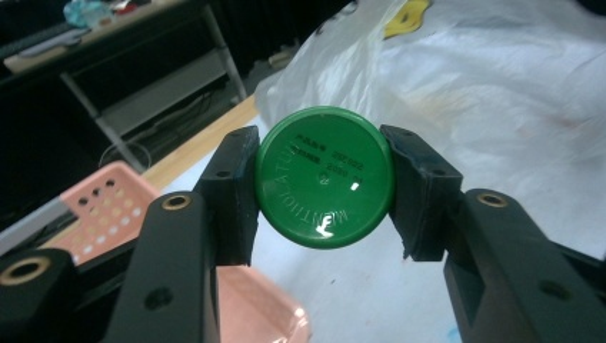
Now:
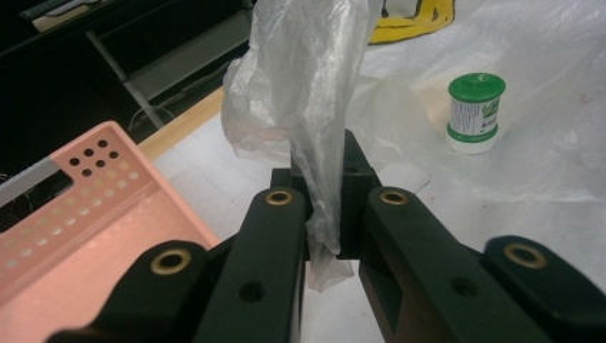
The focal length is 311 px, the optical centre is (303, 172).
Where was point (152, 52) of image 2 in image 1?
[125, 88]
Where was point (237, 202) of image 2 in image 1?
hidden
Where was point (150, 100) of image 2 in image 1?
[123, 136]
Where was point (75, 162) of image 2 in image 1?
[83, 201]
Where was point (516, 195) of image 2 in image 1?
hidden
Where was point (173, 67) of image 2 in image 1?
[146, 103]
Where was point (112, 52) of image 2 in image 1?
[83, 89]
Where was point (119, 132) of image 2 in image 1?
[127, 171]
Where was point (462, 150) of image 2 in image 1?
hidden
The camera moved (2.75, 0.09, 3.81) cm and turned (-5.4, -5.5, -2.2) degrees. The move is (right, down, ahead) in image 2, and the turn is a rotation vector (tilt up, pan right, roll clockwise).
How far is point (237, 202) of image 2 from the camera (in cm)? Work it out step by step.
In image 1: hidden, so can't triangulate
Depth by eye ≈ 30.4 cm
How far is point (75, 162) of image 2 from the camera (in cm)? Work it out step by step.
In image 1: (83, 201)
Lens distortion: small
Without the rotation = (83, 201) rotated by (5.4, 5.5, 2.2) degrees = (125, 163)
Parallax in x = 125 − 75 = 50 px
Pixels from centre = 125 − 303 = -178 px
Depth = (focal length × move right − pixels from centre × move ahead) / parallax = (311 × 2.75 − (-178) × 3.81) / 50 = (855.25 − (-678.18)) / 50 = 1533.43 / 50 = 30.7 cm
